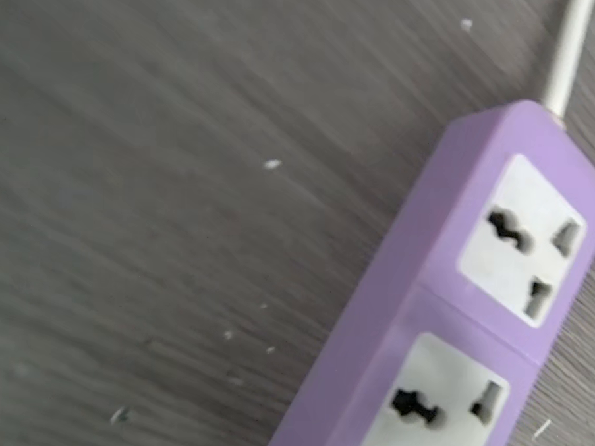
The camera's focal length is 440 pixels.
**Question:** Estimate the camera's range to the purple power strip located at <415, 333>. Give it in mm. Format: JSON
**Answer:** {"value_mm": 96}

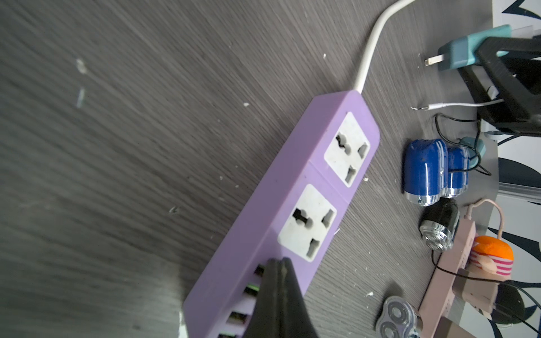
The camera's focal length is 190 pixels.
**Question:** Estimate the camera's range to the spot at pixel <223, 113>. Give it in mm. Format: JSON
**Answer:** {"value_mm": 101}

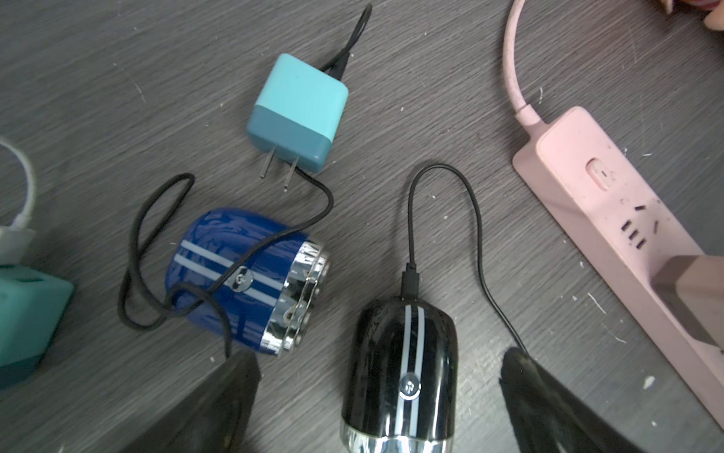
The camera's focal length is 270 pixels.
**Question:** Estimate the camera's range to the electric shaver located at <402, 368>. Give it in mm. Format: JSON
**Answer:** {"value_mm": 124}

